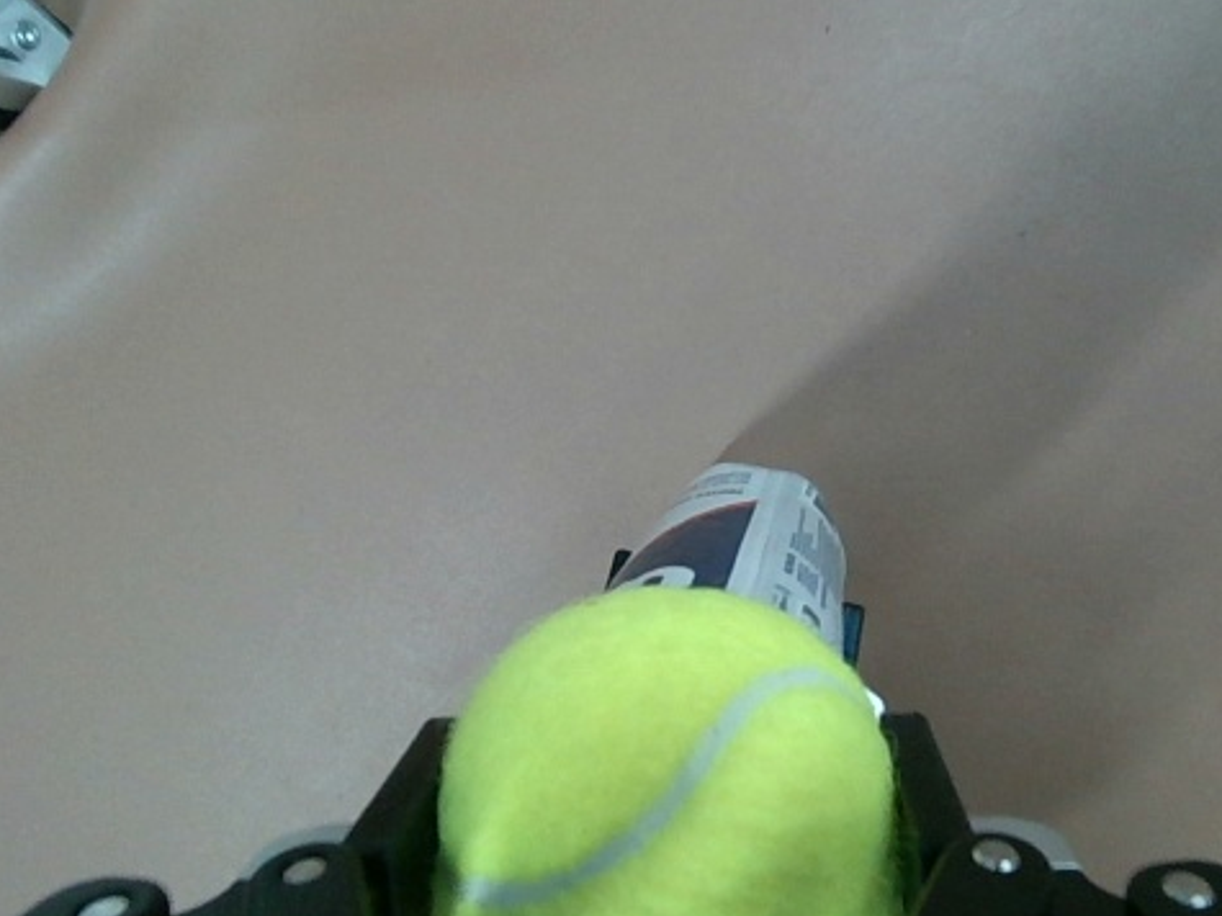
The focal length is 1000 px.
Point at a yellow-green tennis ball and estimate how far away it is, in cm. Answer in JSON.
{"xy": [670, 793], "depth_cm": 11.2}
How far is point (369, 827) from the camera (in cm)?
12.3
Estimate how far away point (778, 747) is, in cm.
11.7
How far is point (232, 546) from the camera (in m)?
0.434
